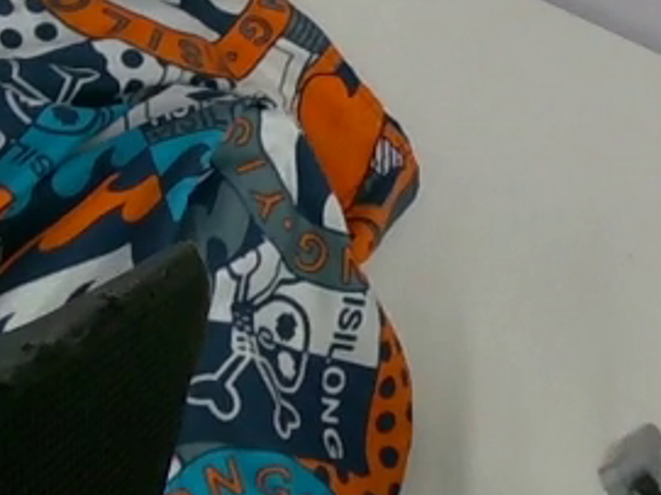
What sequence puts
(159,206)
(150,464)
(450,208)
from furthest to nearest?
1. (450,208)
2. (159,206)
3. (150,464)

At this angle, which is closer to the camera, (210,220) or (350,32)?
(210,220)

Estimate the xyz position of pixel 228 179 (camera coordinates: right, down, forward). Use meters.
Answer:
(-0.048, -0.034, 0.476)

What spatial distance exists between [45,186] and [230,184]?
0.083 m

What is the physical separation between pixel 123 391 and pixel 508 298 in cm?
57.3

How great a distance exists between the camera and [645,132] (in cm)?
81.6

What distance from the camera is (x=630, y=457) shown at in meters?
0.400

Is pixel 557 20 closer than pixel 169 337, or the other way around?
pixel 169 337

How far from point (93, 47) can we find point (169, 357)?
0.413 metres

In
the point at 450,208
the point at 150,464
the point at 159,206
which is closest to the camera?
the point at 150,464

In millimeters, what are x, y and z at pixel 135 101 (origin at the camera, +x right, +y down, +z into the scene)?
(-99, -76, 509)

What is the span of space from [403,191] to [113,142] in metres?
0.214

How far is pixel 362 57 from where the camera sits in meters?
0.679

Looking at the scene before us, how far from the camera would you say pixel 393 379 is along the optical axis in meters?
0.532

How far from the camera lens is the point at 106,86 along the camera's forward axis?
0.515 metres

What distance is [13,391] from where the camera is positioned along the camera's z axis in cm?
10.0

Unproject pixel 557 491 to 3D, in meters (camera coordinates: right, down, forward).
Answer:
(0.153, 0.164, 0.647)

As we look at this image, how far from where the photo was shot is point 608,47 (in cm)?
82.7

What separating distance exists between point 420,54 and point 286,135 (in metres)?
0.236

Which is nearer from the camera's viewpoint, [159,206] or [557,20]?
[159,206]

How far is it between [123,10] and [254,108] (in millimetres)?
105

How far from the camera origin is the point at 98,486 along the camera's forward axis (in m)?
0.120

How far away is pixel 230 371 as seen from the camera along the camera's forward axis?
1.522ft
